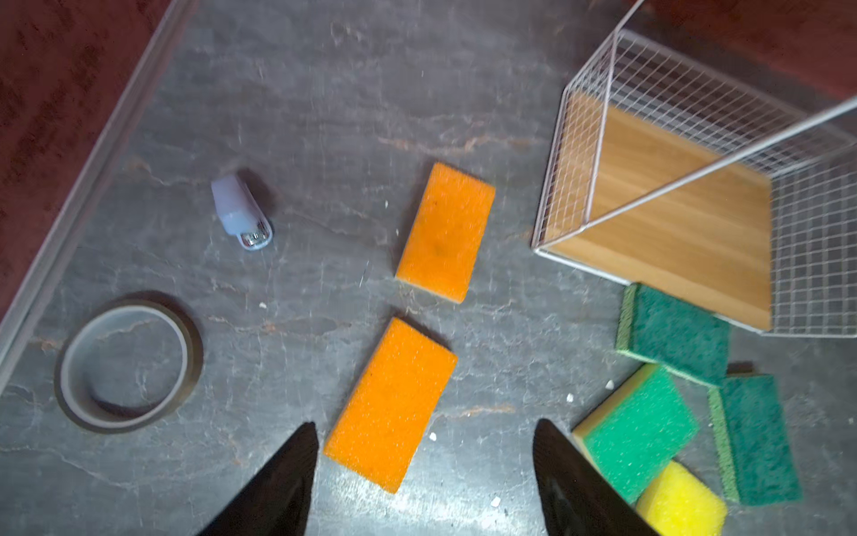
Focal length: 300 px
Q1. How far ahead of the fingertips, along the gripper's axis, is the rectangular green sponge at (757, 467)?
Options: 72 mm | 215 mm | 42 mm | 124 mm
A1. 124 mm

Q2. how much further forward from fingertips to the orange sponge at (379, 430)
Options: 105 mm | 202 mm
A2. 105 mm

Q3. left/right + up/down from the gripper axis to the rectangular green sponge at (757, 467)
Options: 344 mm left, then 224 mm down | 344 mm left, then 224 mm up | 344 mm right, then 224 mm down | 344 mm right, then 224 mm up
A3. 344 mm right, then 224 mm down

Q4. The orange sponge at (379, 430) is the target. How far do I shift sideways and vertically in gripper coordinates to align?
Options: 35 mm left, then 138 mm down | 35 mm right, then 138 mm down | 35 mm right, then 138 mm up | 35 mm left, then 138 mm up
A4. 35 mm left, then 138 mm down

